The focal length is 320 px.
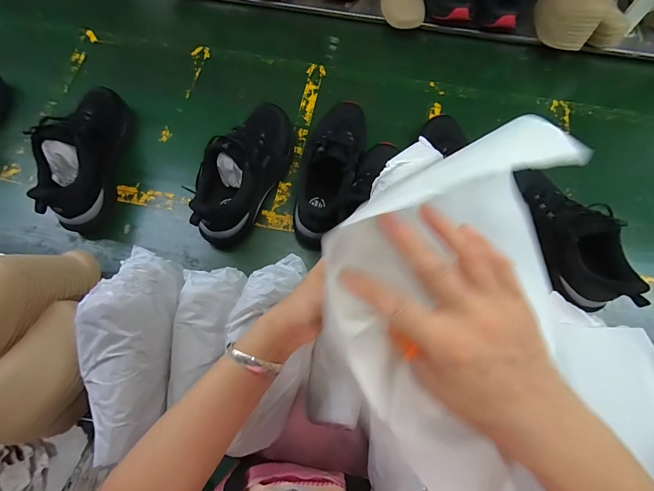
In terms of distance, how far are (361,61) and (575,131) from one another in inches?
21.61

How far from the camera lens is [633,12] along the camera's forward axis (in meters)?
0.797

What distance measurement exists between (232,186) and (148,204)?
197 millimetres

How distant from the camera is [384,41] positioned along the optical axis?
0.836m

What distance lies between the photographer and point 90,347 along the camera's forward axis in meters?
0.404

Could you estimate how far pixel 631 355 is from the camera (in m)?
0.539

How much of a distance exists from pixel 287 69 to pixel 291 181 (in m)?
0.310

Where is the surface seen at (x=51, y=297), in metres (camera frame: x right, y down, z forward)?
(-0.424, 0.081, 0.494)

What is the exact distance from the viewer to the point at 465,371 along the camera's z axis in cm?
18.8

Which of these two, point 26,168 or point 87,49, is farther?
point 87,49

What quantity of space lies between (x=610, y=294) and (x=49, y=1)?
1467 millimetres

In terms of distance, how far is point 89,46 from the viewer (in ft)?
2.608

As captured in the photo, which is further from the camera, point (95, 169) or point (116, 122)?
point (116, 122)

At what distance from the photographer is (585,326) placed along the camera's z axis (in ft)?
1.779

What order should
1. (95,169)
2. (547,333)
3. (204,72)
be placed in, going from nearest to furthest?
(547,333), (95,169), (204,72)

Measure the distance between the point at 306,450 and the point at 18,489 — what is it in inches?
19.04

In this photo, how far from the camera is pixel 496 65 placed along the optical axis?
824mm

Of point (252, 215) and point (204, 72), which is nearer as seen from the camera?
point (252, 215)

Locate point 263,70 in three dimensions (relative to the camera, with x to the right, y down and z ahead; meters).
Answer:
(-0.155, -0.428, 0.785)

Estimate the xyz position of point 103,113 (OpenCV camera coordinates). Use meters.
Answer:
(-0.463, -0.273, 0.662)

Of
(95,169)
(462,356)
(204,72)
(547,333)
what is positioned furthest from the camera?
(204,72)

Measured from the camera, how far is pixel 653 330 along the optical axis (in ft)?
1.927

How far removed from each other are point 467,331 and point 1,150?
1055 mm
